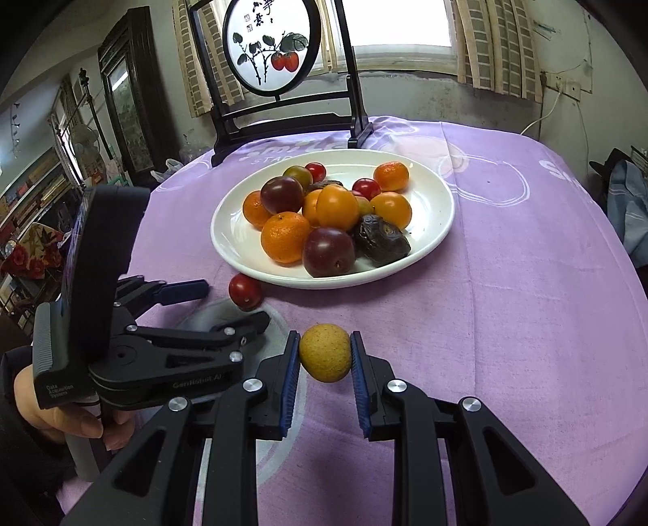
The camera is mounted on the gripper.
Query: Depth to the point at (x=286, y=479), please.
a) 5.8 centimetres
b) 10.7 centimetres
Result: b) 10.7 centimetres
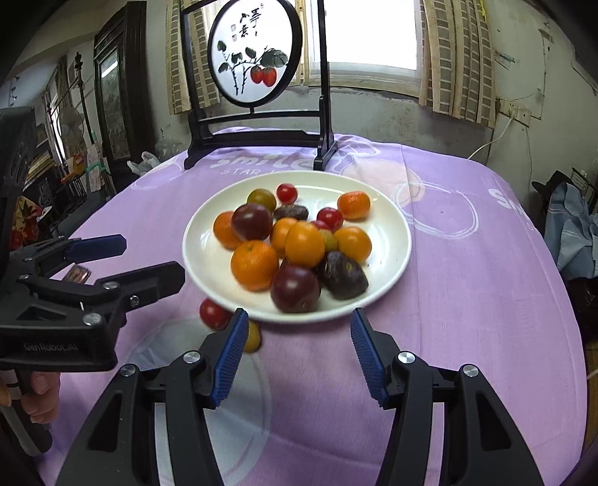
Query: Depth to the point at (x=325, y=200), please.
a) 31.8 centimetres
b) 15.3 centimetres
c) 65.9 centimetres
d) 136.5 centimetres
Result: a) 31.8 centimetres
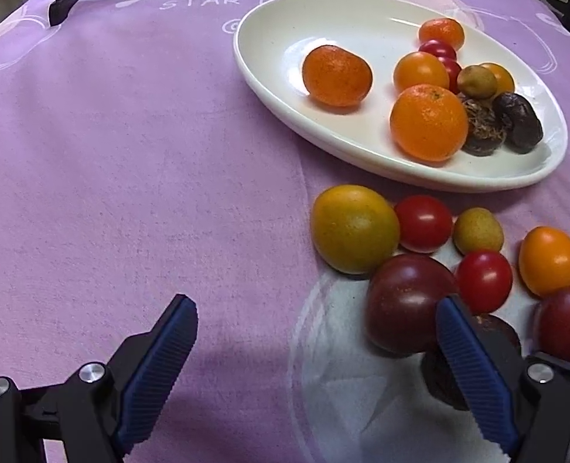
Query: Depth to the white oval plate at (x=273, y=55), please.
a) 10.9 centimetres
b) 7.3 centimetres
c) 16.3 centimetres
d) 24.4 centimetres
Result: d) 24.4 centimetres
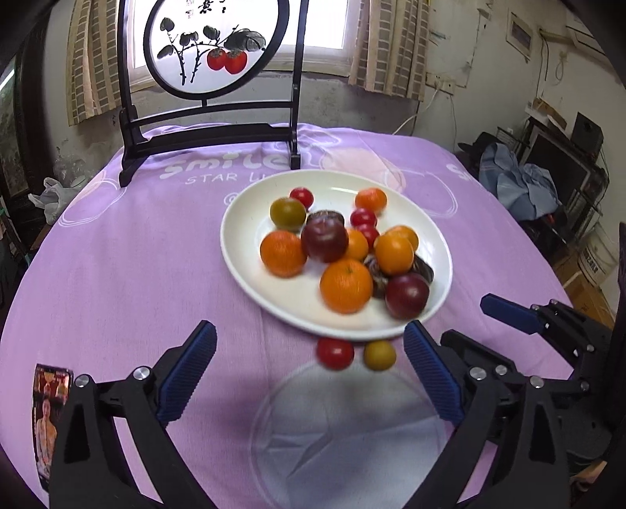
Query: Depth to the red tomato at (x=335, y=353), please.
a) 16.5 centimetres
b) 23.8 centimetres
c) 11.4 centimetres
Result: a) 16.5 centimetres
